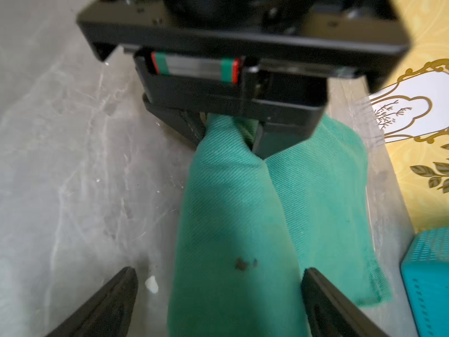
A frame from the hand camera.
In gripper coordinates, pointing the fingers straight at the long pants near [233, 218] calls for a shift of 0.4 in to the right and 1.0 in up.
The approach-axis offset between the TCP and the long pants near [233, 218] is 0.4 in.
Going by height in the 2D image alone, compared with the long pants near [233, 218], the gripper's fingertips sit lower.
